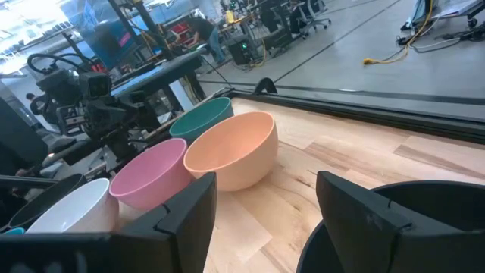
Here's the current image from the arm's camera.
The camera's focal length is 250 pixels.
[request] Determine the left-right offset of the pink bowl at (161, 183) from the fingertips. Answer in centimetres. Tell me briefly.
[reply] Estimate: 13.6 centimetres to the left.
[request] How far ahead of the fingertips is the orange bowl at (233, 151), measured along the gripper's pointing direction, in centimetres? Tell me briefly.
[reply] About 30.7 centimetres.
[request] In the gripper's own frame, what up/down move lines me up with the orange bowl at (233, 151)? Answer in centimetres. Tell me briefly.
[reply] Move 12.1 centimetres down.
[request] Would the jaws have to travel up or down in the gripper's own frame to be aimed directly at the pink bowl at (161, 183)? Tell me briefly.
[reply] Move the gripper down.
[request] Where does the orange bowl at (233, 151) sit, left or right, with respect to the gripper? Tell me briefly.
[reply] Easy: left.
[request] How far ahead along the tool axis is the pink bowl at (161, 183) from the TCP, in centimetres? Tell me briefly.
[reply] Approximately 22.8 centimetres.
